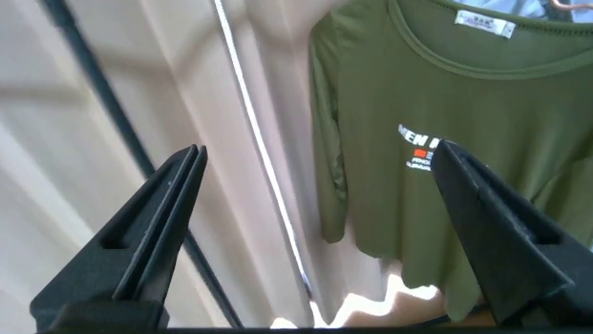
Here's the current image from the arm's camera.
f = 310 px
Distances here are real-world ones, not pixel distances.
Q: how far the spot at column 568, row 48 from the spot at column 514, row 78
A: Just about 52mm.
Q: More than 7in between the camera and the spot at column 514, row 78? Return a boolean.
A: true
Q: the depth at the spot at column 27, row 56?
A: Around 424mm.
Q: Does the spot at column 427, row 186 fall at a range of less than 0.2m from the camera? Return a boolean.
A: false
